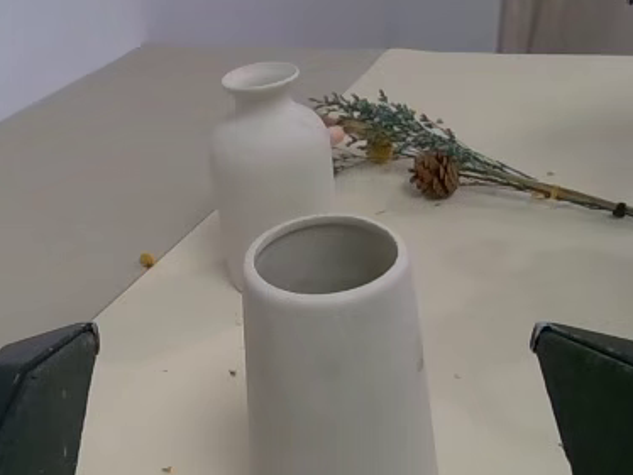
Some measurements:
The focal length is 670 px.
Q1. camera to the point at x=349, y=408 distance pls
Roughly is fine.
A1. 0.22 metres

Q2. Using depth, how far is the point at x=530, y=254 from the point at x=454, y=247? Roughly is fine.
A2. 0.05 metres

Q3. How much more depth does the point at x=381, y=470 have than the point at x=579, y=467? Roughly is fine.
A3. 0.15 metres

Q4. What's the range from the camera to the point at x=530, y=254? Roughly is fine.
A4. 0.45 metres

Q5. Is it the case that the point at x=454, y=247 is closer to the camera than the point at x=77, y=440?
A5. No

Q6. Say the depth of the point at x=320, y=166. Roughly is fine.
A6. 0.41 metres

